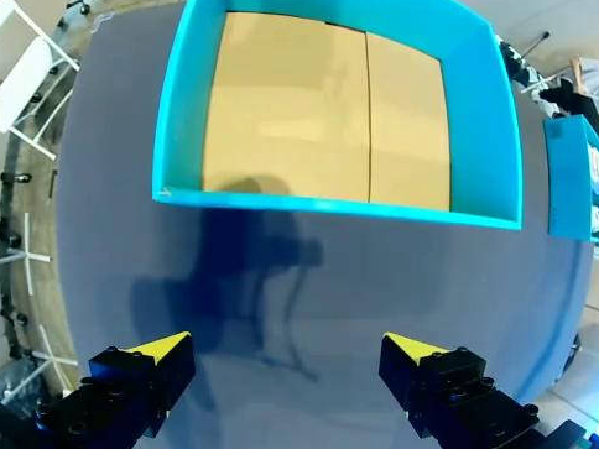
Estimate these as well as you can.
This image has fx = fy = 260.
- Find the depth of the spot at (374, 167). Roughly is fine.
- 33 centimeters
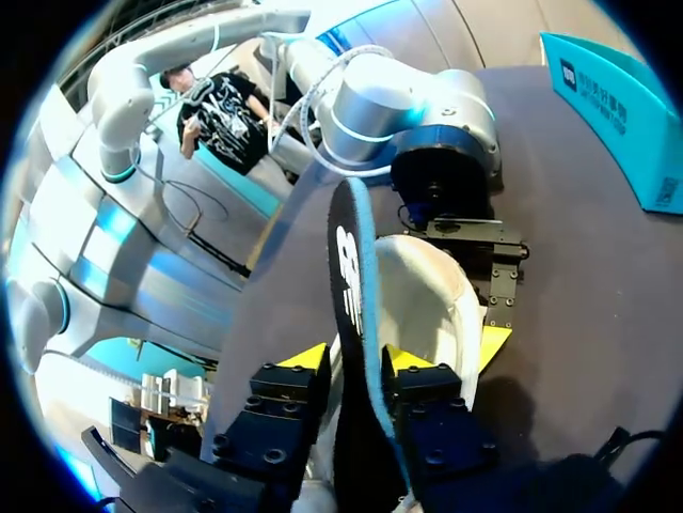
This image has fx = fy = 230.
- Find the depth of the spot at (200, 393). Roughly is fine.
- 119 centimeters
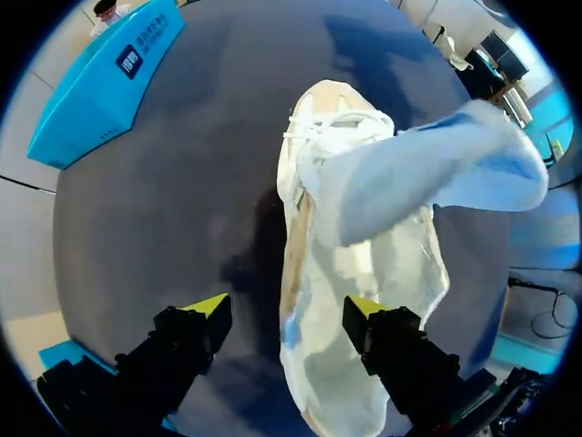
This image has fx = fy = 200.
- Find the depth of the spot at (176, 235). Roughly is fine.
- 18 centimeters
